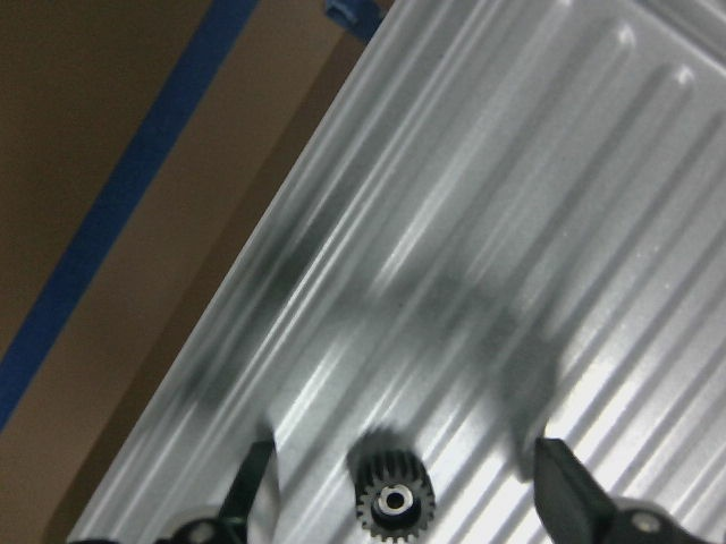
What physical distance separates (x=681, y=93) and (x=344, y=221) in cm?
9.5

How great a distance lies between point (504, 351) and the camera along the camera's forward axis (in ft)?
0.484

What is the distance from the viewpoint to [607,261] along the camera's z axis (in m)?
0.144

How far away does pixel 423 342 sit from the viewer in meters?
0.147

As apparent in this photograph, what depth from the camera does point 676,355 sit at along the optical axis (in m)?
0.149

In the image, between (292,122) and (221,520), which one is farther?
(292,122)

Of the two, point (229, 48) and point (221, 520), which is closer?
point (221, 520)

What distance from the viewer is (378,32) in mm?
135

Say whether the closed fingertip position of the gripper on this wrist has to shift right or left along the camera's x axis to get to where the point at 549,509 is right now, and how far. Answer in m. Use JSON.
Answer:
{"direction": "right", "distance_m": 0.037}

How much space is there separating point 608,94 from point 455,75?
0.041 m

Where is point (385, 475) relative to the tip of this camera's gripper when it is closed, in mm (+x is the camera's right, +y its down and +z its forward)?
(-7, -4, -20)

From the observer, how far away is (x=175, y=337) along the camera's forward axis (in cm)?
14.7

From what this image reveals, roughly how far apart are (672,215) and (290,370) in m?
0.113

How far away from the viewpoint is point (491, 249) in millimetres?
144

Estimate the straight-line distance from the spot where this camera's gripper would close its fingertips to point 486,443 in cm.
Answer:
2.6

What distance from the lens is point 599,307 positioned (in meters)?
0.146

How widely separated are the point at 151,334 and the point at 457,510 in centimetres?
10.1

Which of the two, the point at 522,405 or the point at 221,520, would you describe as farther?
the point at 522,405

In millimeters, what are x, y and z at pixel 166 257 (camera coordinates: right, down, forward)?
(-54, -4, 144)

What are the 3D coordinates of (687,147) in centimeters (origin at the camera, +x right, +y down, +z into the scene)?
(8.6, -3.3, 14.1)

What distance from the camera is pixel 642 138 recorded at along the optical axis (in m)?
0.140

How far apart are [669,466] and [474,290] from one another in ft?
0.258

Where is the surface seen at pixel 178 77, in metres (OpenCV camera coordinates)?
(-0.049, -0.051, 0.138)

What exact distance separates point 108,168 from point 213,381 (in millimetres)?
64
